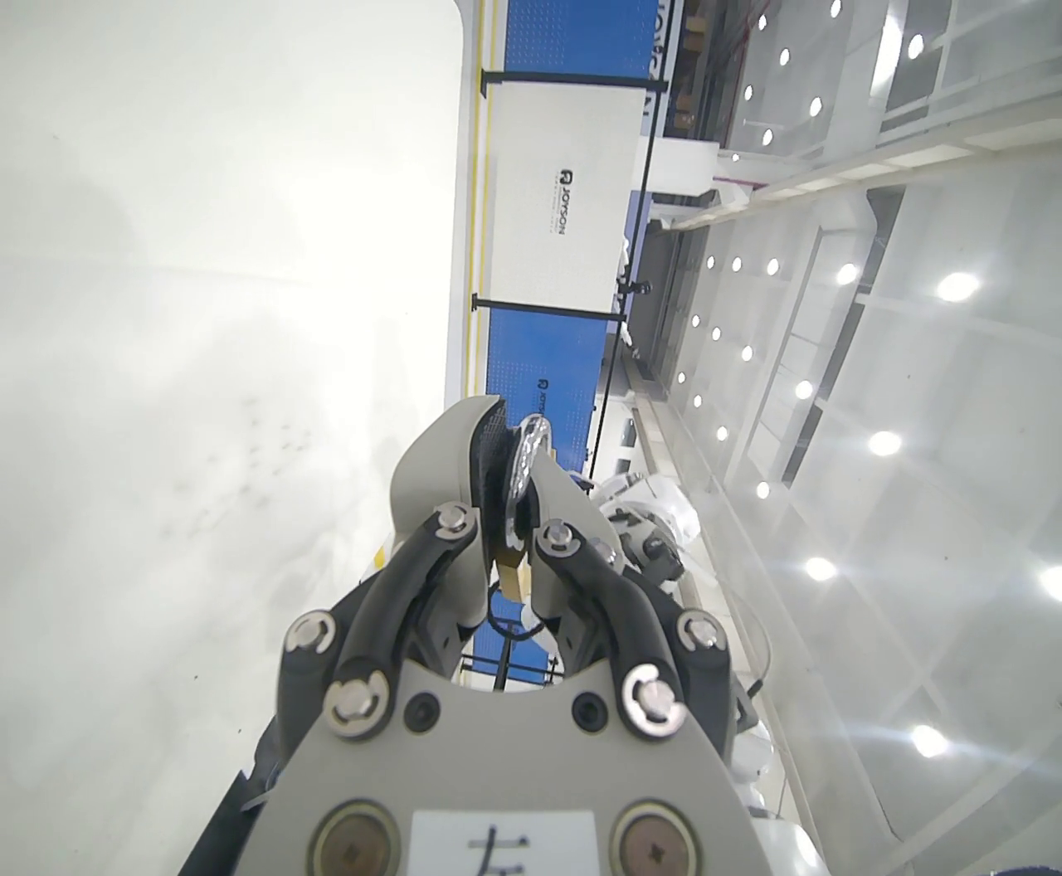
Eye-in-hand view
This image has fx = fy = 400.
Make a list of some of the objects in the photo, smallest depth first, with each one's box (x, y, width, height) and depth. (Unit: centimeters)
- blue barrier panel: [504, 0, 154, 77]; 213.0 cm
- white barrier panel: [484, 83, 161, 228]; 246.4 cm
- blue barrier panel: [486, 309, 121, 162]; 305.1 cm
- white barrier panel: [631, 135, 100, 62]; 525.1 cm

